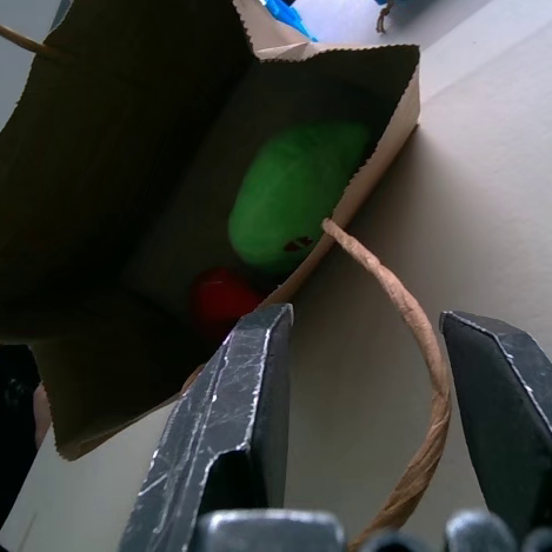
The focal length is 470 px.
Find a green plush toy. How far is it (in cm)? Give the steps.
Position in the image: (292, 204)
Endpoints: (250, 263), (328, 121)
Span in pixels = √((328 - 250)² + (263 - 121)²) = 162 px
Physical span ≈ 8.5 cm
Depth = focal length × physical span / span in pixels = 470 × 8.5 / 162 = 24.7 cm
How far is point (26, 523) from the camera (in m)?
0.512
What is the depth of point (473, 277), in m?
0.181
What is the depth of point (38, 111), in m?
0.219
